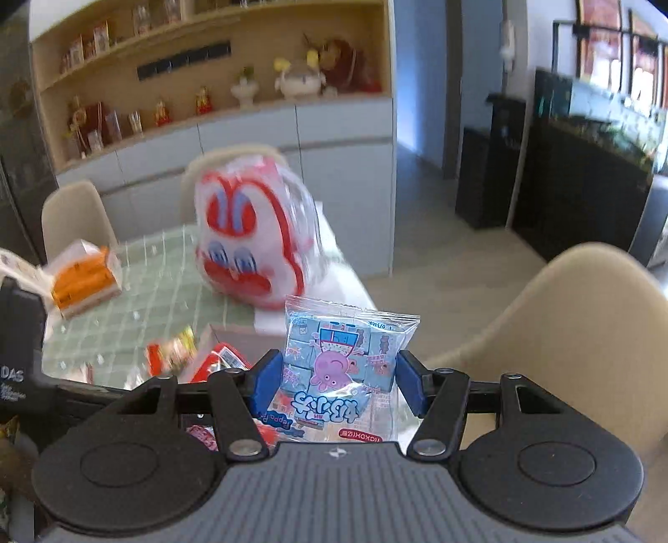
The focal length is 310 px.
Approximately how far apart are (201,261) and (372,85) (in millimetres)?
1221

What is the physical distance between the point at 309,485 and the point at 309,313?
109mm

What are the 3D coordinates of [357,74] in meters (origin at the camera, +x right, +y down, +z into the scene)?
(0.097, -1.001, 1.266)

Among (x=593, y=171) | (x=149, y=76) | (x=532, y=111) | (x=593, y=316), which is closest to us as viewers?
(x=593, y=316)

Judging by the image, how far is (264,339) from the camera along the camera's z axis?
1.125 ft

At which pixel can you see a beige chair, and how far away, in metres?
[563, 334], 0.419 metres

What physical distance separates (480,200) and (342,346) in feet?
7.064

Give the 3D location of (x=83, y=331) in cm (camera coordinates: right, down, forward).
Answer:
(-47.3, 9.1, 43.2)

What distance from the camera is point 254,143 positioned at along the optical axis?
3.917ft

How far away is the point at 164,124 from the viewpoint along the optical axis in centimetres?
121.1

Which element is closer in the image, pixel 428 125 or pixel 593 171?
pixel 593 171

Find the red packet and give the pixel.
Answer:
[219, 359]

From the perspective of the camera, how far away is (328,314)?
0.153 m

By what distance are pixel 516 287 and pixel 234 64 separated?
194.0cm

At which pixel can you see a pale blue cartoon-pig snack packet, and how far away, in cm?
(342, 355), 14.3 cm

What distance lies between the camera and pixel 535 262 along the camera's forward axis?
1786 mm

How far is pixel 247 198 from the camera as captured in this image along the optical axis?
36.6 cm

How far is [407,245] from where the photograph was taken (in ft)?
6.536

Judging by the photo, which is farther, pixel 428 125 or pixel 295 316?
pixel 428 125

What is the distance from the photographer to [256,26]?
1.074 meters

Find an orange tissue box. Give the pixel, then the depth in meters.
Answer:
[84,279], 0.461 meters
